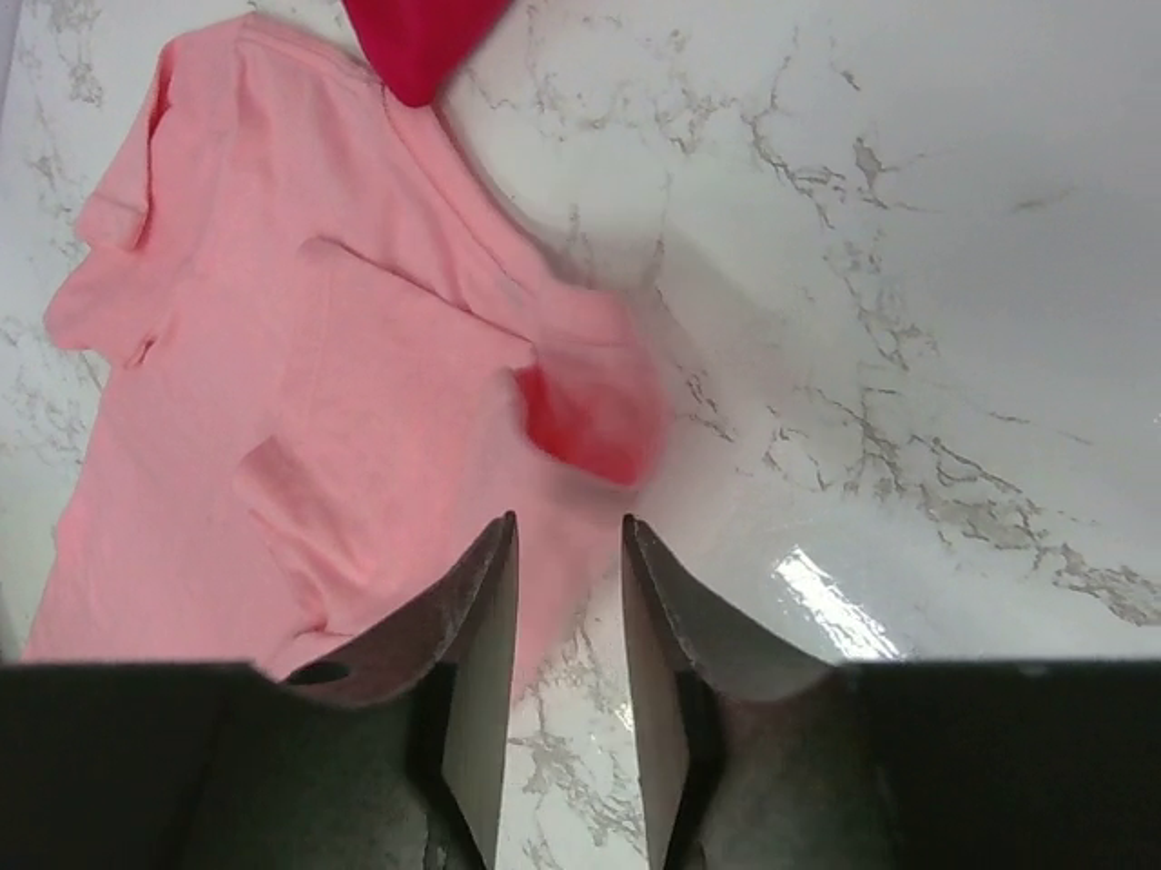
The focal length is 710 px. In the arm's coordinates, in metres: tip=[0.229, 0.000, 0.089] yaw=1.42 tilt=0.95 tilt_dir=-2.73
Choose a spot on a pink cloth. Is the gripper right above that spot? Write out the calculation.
Pink cloth: at (356, 370)
Where the gripper would land: (726, 484)
Error right in the image ≈ -0.169 m
Error up in the image ≈ 0.033 m
Image right, in the arm's axes = (cos(yaw), sin(yaw)) = (cos(1.42), sin(1.42)) = (0.150, 0.989)
Image up, in the arm's axes = (-sin(yaw), cos(yaw)) = (-0.989, 0.150)
Move = error right × image right + error up × image up = -0.169 × (0.150, 0.989) + 0.033 × (-0.989, 0.150) = (-0.058, -0.162) m
Target = tip + move = (0.229, 0.000) + (-0.058, -0.162) = (0.171, -0.162) m
Distance to move = √((-0.058)² + (-0.162)²) = 0.172 m
Lined up (within 0.02 m)? 0.172 ≥ 0.02, so no
